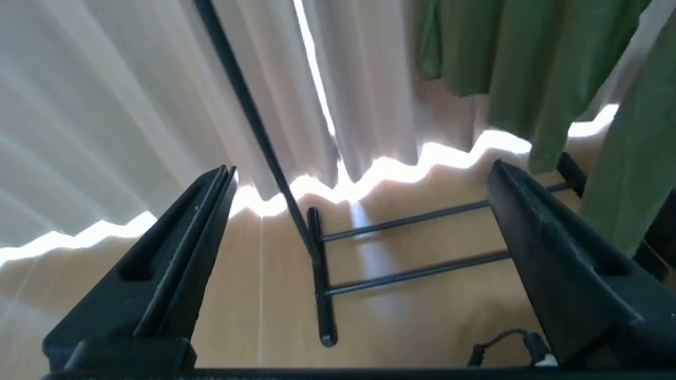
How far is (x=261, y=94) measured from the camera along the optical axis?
72.4 centimetres

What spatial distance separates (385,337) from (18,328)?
973 mm

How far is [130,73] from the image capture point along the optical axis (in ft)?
2.13

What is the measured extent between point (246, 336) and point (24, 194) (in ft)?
2.31

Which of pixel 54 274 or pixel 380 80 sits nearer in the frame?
pixel 380 80

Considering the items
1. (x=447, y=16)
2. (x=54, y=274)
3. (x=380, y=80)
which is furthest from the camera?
(x=54, y=274)

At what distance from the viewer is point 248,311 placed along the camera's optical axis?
0.78m

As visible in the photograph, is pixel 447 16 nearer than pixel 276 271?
Yes

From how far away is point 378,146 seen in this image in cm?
88.1

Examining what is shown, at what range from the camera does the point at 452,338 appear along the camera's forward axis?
67.5 centimetres

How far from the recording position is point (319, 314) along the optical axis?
0.73m

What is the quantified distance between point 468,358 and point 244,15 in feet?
2.51

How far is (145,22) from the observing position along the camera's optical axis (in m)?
0.58

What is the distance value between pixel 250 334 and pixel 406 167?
0.57 metres

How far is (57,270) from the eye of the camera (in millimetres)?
988

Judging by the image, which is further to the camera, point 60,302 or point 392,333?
point 60,302

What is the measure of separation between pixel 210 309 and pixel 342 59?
640 millimetres

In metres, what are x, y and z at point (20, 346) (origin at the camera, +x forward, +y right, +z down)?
(0.857, -0.816, 0.402)

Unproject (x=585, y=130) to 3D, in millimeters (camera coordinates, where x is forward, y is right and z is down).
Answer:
(914, 671, -164)

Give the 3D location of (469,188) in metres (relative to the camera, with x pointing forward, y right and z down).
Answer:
(0.884, 0.342, -0.006)

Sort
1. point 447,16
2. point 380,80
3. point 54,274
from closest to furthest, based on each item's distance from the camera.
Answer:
point 447,16
point 380,80
point 54,274

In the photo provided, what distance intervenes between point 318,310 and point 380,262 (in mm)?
182

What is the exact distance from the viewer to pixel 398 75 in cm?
71.5
